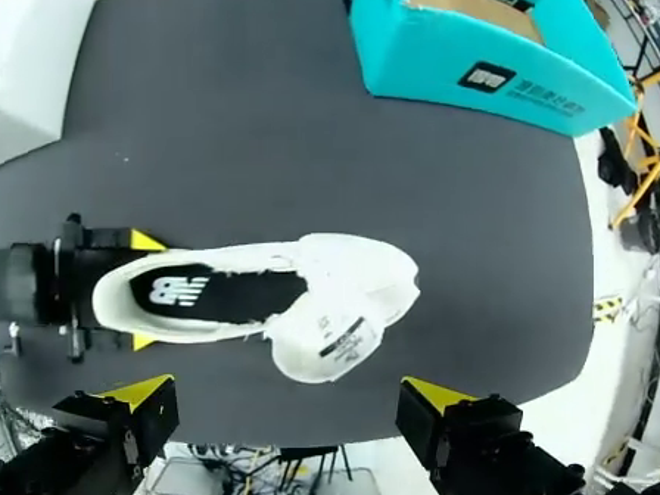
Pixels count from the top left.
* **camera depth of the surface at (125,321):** 21.7cm
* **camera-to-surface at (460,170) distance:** 35.4cm
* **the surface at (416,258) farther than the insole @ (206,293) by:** 6.7cm
